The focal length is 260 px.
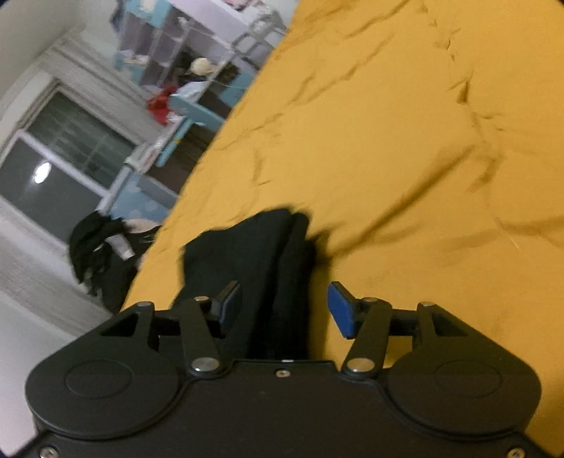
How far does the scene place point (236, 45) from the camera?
55.49 inches

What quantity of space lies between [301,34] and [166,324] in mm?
1219

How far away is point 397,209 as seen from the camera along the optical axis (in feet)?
0.617

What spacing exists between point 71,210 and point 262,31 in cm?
214.7

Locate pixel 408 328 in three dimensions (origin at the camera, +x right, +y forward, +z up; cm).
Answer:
(4.6, 8.2, -3.5)

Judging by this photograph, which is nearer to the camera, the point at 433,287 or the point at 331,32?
the point at 433,287

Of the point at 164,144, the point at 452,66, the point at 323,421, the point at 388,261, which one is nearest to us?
the point at 323,421

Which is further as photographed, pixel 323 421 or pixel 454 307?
pixel 454 307

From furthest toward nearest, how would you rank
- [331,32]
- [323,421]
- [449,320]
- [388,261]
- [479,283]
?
[331,32] → [388,261] → [479,283] → [449,320] → [323,421]

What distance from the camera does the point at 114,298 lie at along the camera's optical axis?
1.463 m

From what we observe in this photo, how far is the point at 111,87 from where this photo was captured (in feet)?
6.530

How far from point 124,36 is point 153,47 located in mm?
351

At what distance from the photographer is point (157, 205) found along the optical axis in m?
2.263

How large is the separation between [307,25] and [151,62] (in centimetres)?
180.4

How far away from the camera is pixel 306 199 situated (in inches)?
11.36

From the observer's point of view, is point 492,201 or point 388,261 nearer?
point 492,201

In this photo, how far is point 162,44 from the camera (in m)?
1.689

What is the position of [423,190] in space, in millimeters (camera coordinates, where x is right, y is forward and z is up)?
(108, 177, 30)

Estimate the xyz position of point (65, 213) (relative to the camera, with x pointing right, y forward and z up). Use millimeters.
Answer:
(-1949, 1794, 148)

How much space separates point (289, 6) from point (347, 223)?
1.843 m

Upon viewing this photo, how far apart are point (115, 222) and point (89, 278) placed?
51.8 cm

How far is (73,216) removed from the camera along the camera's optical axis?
1851 mm

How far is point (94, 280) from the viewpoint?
1608 millimetres
